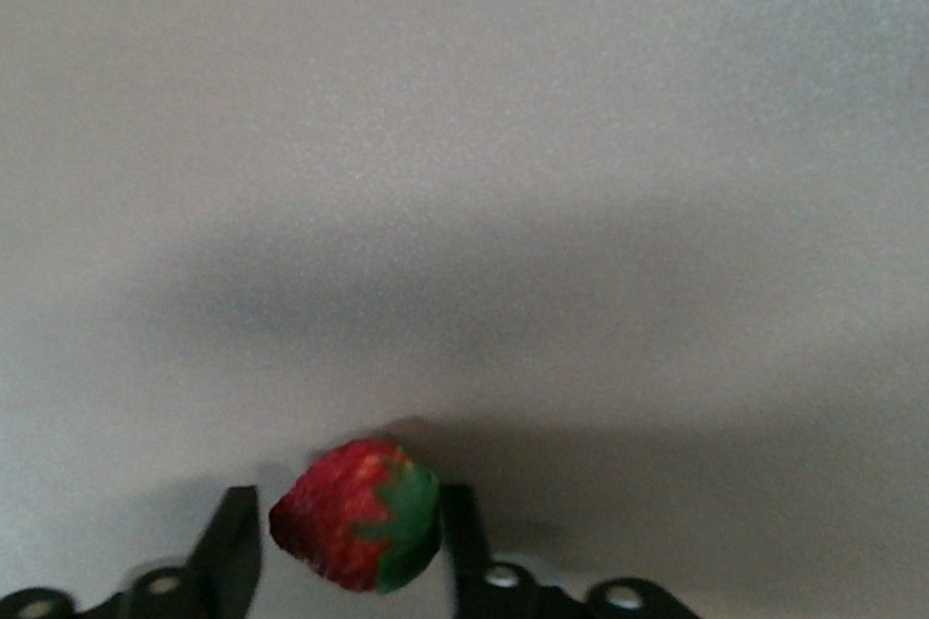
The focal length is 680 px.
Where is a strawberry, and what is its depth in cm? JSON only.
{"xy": [358, 516], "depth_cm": 13.7}
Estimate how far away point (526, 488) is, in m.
0.150
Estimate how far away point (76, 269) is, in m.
0.186
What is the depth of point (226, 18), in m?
0.153
